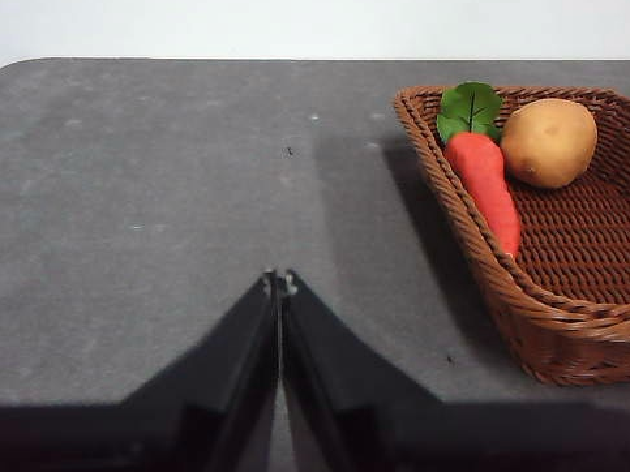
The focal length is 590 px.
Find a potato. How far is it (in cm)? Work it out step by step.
Location: (547, 142)
Edges: (501, 143), (596, 143)
Span in the image = 596 - 501 = 95 px
Actual span ≈ 6.6 cm
Depth = focal length × actual span / span in the image = 590 × 6.6 / 95 = 41.0 cm
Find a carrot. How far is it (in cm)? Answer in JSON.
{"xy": [483, 185], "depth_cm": 38.6}
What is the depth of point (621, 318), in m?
0.239
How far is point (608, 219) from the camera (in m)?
0.406
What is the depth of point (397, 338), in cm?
31.6
